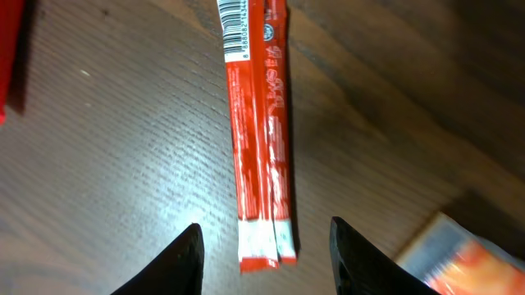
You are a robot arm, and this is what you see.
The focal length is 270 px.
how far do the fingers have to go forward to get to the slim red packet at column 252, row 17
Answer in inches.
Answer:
2.7 in.
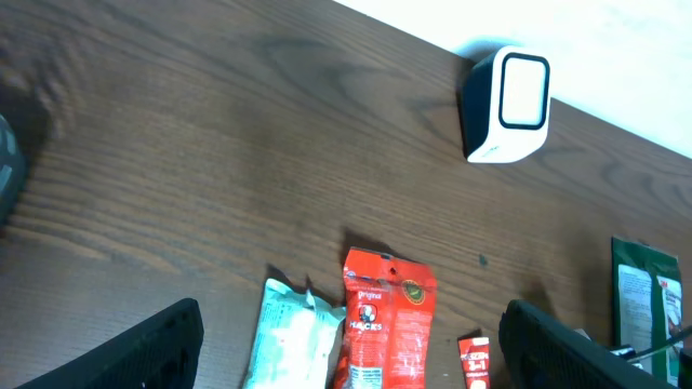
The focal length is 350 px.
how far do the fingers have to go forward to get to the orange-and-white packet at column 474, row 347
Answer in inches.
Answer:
8.4 in.
